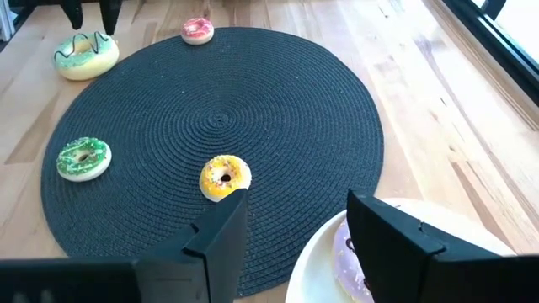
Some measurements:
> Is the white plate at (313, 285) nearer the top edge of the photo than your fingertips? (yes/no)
no
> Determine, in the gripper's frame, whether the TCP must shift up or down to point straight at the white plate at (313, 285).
down
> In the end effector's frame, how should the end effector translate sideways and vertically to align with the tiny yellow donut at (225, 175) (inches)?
2.2 in left, then 2.3 in down
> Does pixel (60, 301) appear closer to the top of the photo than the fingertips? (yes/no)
no
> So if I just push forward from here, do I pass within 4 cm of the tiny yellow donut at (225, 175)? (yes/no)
no
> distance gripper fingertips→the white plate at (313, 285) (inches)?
5.4 in
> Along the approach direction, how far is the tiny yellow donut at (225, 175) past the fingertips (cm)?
14.4 cm
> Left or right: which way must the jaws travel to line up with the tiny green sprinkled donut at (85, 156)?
left
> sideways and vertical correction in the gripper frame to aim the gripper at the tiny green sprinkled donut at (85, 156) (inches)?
8.1 in left, then 1.9 in down
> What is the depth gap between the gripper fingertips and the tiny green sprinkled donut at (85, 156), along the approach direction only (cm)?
16.6 cm
